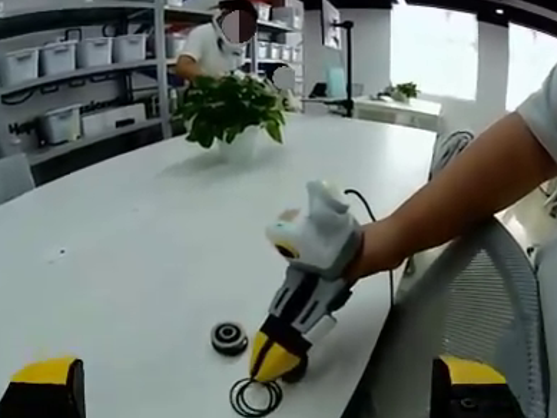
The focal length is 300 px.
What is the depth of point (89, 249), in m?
0.54
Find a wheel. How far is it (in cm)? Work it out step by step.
Pixel: (229, 337)
Endpoints: (215, 326), (241, 352)
Span in pixels = sqrt((241 - 215)^2 + (352 - 326)^2) = 37 px
Real span ≈ 4.3 cm
Distance from the camera = focal length * real span / span in pixels = 300 * 4.3 / 37 = 34.9 cm
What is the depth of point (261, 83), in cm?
96.4
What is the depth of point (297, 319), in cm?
28.3
